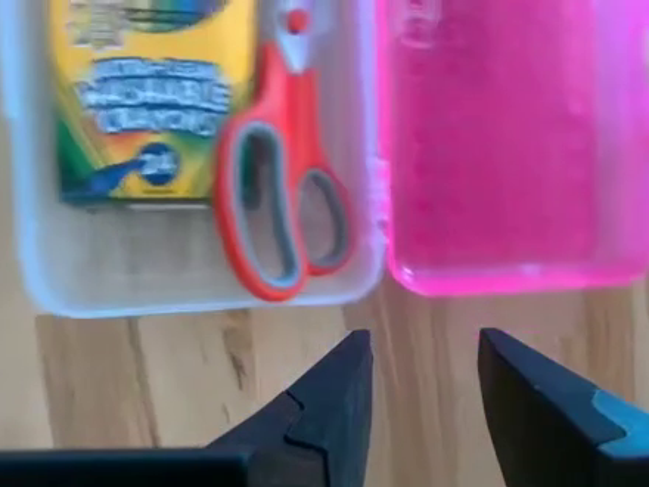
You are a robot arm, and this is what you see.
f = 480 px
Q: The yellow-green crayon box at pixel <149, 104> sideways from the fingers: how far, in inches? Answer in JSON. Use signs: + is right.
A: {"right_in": -4.0}
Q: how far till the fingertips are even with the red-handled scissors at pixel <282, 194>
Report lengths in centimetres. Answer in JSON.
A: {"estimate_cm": 9.1}
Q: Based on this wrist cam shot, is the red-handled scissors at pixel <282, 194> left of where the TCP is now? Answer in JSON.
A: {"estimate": true}
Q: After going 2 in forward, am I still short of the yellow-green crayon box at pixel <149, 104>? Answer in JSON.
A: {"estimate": true}
